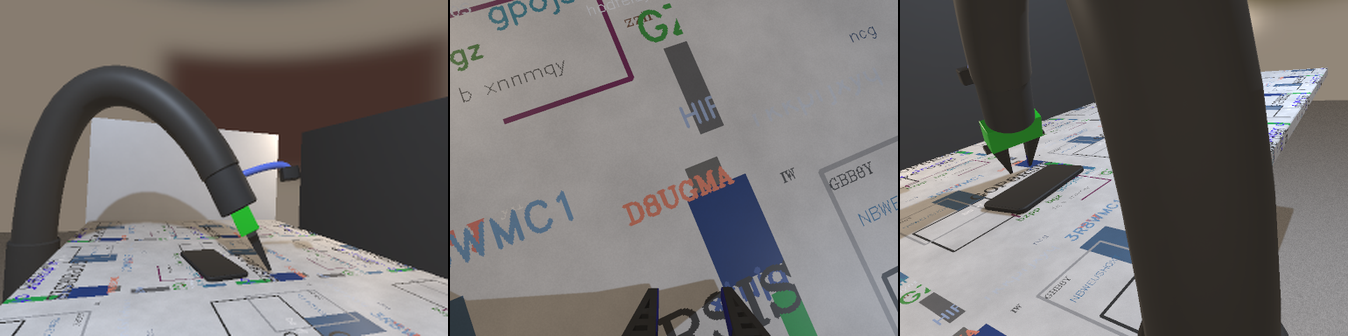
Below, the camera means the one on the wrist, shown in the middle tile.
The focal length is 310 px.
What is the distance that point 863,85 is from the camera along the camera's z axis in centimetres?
18.1

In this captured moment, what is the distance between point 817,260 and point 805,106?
0.276 ft

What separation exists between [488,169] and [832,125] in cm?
18.3

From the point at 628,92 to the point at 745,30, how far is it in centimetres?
7.8

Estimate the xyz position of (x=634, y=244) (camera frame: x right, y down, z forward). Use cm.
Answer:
(-2.0, 3.8, 15.3)

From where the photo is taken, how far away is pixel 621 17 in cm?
17.2

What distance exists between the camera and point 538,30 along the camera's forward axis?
166mm

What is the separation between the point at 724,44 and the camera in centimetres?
17.6

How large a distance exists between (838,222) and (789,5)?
5.06 inches

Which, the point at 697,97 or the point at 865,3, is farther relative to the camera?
the point at 865,3

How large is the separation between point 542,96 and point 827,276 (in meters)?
0.175

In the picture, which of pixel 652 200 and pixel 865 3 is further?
pixel 865 3

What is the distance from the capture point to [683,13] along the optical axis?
0.176 metres

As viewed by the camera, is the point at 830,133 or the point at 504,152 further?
the point at 830,133

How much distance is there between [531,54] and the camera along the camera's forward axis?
0.163m

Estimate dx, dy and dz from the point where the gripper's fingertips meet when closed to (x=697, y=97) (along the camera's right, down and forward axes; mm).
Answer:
(5, -98, 21)

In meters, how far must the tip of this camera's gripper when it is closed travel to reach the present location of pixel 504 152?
0.114

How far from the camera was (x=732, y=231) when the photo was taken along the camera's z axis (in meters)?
0.159

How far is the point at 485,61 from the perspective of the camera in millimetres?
160

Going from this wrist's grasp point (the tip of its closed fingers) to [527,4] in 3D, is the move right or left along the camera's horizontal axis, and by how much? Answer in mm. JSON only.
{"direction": "left", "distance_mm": 87}

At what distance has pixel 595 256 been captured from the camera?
15.0 centimetres

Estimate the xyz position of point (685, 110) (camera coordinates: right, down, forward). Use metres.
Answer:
(0.006, -0.031, 0.167)

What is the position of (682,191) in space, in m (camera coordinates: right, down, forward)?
(0.005, 0.012, 0.160)

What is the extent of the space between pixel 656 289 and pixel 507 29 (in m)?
0.154
